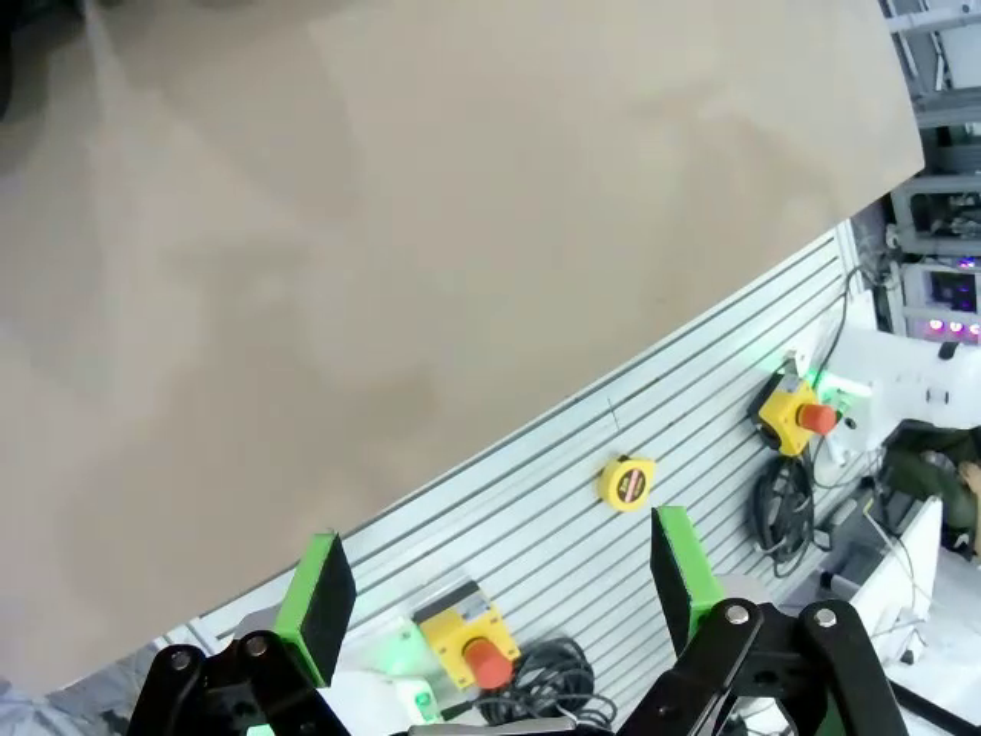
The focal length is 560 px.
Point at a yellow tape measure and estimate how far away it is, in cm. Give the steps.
Location: (629, 476)
Opposite edges: (621, 509), (630, 459)
Size in pixels = √((630 - 621)² + (509 - 459)²) = 51 px
Actual size ≈ 5.6 cm
Depth = focal length × actual size / size in pixels = 560 × 5.6 / 51 = 61.5 cm
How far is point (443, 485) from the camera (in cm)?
52.2
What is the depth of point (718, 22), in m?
0.41
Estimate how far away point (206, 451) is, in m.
0.30
